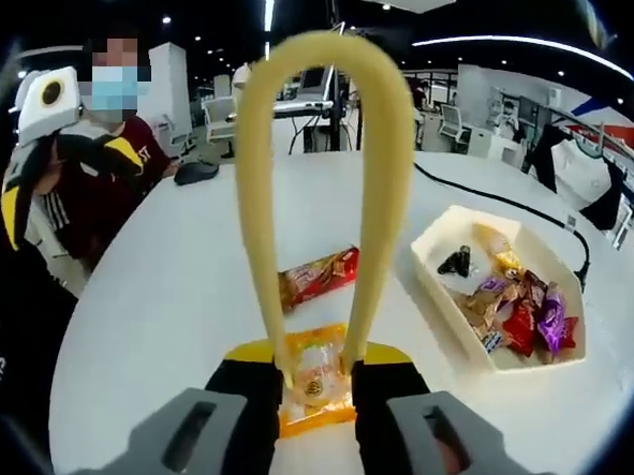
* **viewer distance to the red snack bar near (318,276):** 16.8 centimeters
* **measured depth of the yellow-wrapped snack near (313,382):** 9.0 centimeters
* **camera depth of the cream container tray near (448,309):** 12.4 centimeters
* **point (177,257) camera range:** 20.2 centimeters
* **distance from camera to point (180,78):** 307.6 centimeters
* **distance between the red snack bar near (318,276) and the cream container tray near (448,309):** 9.8 centimeters
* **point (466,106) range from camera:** 385.3 centimeters
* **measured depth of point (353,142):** 179.6 centimeters
